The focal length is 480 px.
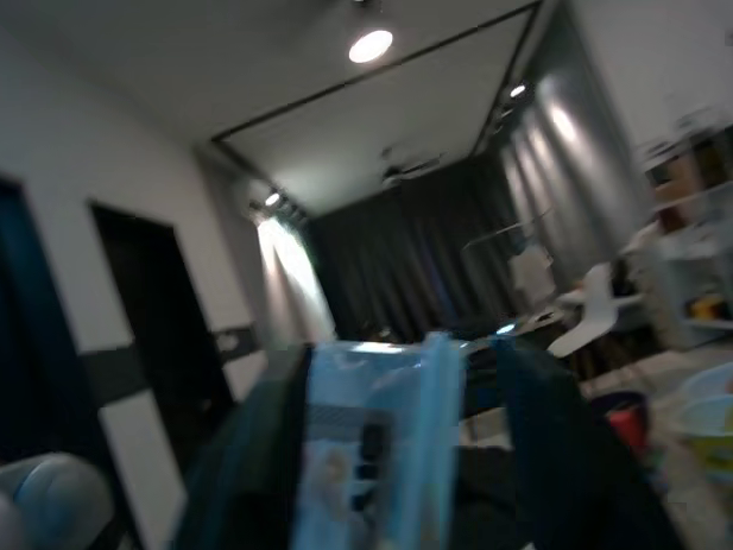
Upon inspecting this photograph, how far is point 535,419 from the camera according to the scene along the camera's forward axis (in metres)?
0.089

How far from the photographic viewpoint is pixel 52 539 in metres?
0.293

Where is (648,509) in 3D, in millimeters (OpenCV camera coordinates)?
(46, 38, 77)

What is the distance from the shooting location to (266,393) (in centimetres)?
8.9

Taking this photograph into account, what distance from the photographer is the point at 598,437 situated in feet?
0.277

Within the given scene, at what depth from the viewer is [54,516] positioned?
0.967 ft

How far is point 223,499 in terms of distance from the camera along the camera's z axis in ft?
0.244

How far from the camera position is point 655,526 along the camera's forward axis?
75 millimetres

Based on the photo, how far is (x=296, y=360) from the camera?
0.097 m

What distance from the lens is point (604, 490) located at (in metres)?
0.081
